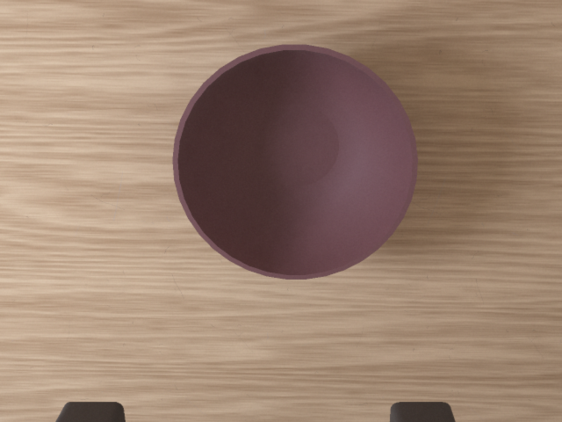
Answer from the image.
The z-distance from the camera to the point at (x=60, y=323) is 46.1 cm.
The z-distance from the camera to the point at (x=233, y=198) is 40.1 cm.
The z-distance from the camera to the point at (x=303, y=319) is 45.1 cm.
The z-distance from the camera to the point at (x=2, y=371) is 47.7 cm.
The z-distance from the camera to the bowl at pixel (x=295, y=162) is 40.5 cm.
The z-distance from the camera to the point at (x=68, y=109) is 40.4 cm.
